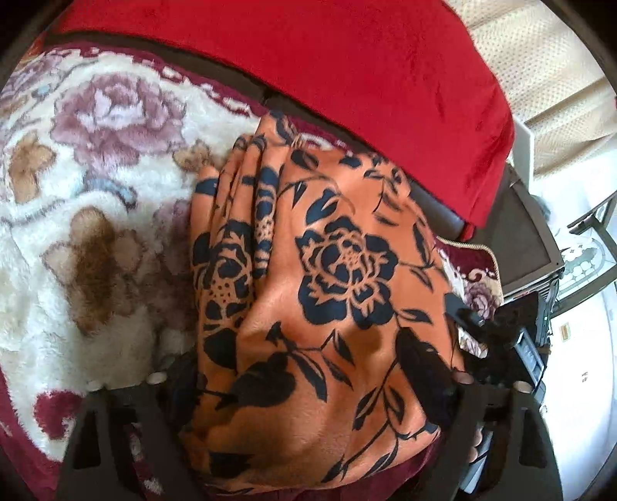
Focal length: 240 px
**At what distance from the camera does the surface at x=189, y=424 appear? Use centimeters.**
Roughly 6.3 centimeters.

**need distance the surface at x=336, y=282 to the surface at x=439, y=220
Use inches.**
Around 21.0 inches, point to point.

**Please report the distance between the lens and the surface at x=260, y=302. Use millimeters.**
The depth is 93 millimeters.

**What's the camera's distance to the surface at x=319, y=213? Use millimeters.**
It's about 131 millimeters away.

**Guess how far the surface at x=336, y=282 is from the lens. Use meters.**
I'd estimate 0.118 meters.

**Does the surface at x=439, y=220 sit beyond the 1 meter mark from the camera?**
no

